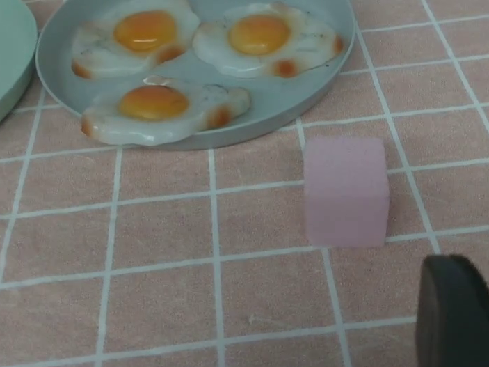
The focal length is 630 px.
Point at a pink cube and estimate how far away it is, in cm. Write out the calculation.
Position in the image: (346, 191)
Edges: (345, 136), (347, 246)
Apparent size = sqrt((347 - 345)**2 + (246 - 136)**2) = 110 px
Actual size ~ 4.7 cm
Depth = focal length * actual size / apparent size = 630 * 4.7 / 110 = 26.9 cm
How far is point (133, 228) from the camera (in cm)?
28.7
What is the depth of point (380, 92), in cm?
34.2
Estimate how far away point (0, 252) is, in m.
0.282
